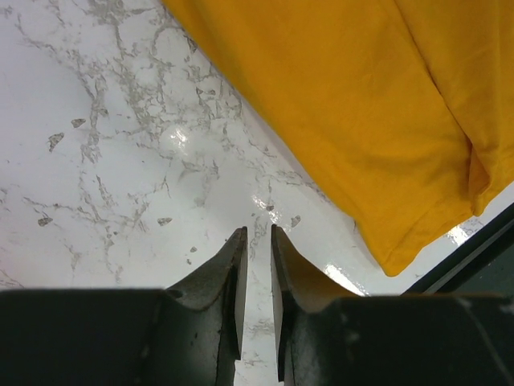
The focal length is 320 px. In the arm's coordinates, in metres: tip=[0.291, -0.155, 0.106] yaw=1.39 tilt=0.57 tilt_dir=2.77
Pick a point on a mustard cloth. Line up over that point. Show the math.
Mustard cloth: pixel (388, 94)
Going straight down, the gripper lands at: (244, 178)
Gap right in the picture ≈ 0.105 m
Gap up in the picture ≈ 0.060 m
Picture right, in the arm's axes = (cos(yaw), sin(yaw)) = (cos(1.39), sin(1.39)) = (0.180, 0.984)
Picture up, in the arm's axes = (-sin(yaw), cos(yaw)) = (-0.984, 0.180)
Move = gap right * picture right + gap up * picture up = 0.105 * (0.180, 0.984) + 0.060 * (-0.984, 0.180) = (-0.040, 0.114) m
New position = tip + move = (0.291, -0.155) + (-0.040, 0.114) = (0.251, -0.041) m
Length of the move = sqrt((-0.040)^2 + 0.114^2) = 0.121 m
Lined up already (within 0.02 m)? 0.121 >= 0.02, so no
